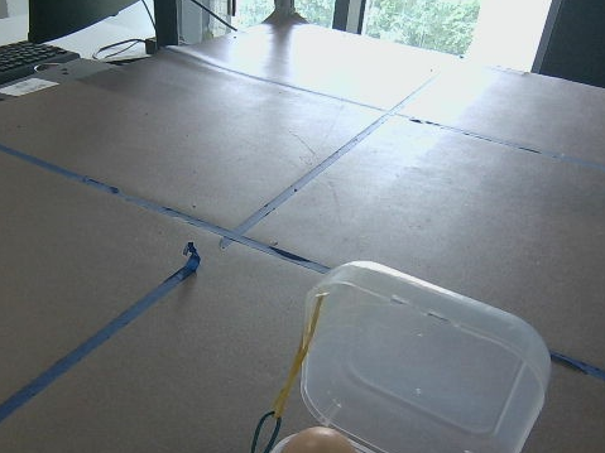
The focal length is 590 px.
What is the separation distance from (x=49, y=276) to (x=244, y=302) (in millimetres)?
150

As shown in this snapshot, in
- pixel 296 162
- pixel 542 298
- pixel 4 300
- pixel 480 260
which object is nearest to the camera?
pixel 4 300

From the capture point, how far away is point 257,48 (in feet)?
3.50

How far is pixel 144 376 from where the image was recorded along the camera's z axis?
1.203ft

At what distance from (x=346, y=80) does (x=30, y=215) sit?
586 millimetres

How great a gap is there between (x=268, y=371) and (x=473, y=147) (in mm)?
493

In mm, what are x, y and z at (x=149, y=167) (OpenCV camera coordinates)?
(-160, -62, 618)

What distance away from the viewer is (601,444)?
1.162ft

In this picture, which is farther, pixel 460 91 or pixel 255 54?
pixel 255 54

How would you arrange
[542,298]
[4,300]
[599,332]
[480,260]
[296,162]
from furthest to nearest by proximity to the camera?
[296,162], [480,260], [542,298], [599,332], [4,300]

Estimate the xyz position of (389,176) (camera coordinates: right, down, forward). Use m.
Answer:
(0.097, -0.056, 0.660)

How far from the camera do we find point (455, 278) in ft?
1.64

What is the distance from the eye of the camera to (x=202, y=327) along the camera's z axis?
41.2 centimetres

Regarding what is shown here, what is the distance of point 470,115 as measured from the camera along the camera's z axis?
2.853ft

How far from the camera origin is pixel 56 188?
0.56m

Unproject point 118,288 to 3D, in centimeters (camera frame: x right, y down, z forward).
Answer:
(-13.9, 4.7, 44.1)

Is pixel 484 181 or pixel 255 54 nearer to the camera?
pixel 484 181

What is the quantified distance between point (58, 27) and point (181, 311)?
0.63 meters

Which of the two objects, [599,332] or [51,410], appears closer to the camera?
[51,410]

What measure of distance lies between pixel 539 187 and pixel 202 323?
1.460 feet

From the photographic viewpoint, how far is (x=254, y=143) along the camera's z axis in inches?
27.54

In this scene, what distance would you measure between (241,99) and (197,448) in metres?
0.59

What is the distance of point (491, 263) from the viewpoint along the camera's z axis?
52.5 centimetres
